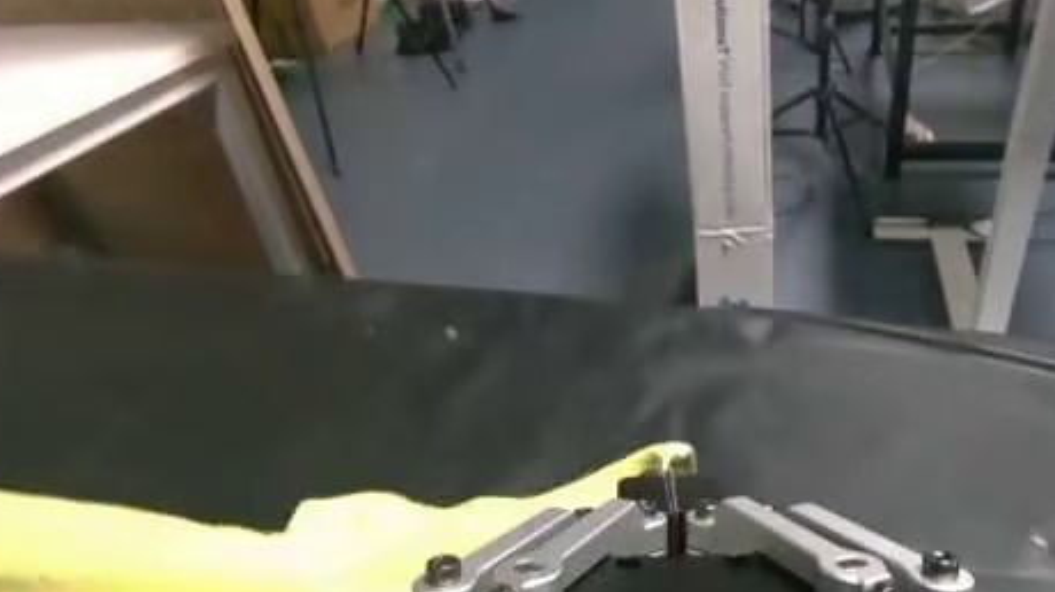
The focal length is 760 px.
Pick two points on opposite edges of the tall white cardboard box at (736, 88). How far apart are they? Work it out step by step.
Physical size ≈ 10.7 cm
Edge pixels: (685, 90), (768, 88)
Size in the image = √((768 - 685)² + (90 - 88)²) = 83 px
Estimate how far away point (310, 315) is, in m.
0.439
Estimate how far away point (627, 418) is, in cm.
34.8
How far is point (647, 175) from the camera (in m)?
2.342
